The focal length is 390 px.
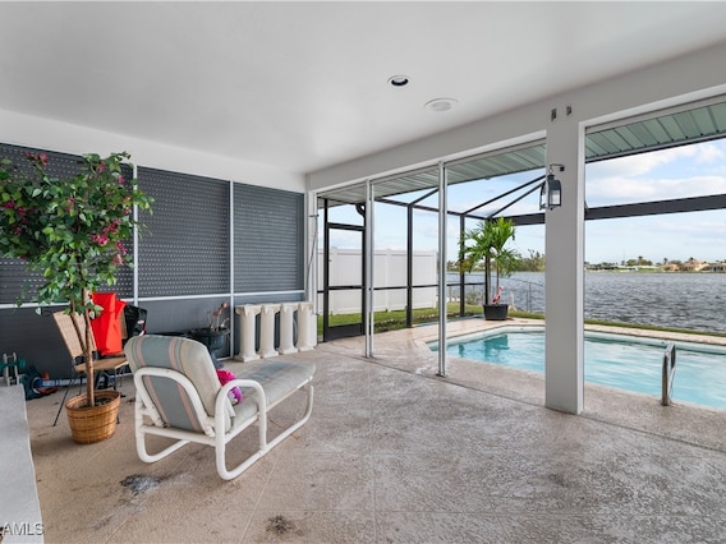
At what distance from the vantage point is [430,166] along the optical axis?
468cm

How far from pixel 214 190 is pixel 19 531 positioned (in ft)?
14.1

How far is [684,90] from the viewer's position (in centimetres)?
276

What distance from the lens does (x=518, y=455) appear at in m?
2.61

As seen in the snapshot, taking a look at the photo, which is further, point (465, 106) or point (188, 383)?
point (465, 106)

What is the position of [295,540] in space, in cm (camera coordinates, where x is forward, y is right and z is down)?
(179, -31, 124)

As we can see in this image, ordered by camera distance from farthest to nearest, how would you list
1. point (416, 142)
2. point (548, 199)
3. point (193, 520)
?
point (416, 142) > point (548, 199) > point (193, 520)

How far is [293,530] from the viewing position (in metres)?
1.86

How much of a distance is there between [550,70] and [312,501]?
11.1 feet

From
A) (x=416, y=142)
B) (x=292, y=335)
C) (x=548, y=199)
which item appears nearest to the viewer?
(x=548, y=199)

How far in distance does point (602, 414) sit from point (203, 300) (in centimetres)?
455

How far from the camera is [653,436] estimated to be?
2893 millimetres

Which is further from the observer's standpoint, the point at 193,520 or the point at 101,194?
the point at 101,194

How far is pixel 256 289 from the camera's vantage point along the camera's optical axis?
564 cm

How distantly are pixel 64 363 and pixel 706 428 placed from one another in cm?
584

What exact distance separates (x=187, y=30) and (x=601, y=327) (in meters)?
7.15

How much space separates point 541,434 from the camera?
2.91 metres

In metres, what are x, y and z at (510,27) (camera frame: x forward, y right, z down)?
(2.44, 0.93, -1.54)

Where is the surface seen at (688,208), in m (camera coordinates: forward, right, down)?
(4.43, 3.72, -0.72)

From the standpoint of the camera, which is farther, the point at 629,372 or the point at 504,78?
the point at 629,372

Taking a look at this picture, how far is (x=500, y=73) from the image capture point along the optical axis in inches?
118

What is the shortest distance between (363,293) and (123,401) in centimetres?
388

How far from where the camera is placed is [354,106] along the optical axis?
3.60 meters
